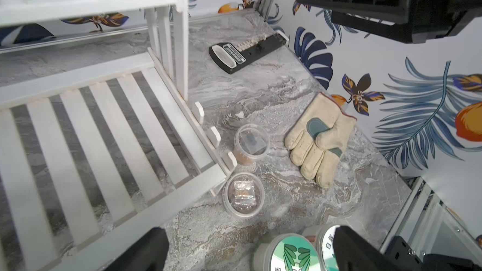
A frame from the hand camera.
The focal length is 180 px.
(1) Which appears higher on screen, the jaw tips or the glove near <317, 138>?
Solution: the glove near <317, 138>
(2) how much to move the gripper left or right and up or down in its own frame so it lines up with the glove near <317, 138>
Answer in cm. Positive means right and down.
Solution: (+16, +12)
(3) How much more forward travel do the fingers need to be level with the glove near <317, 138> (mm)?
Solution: 336
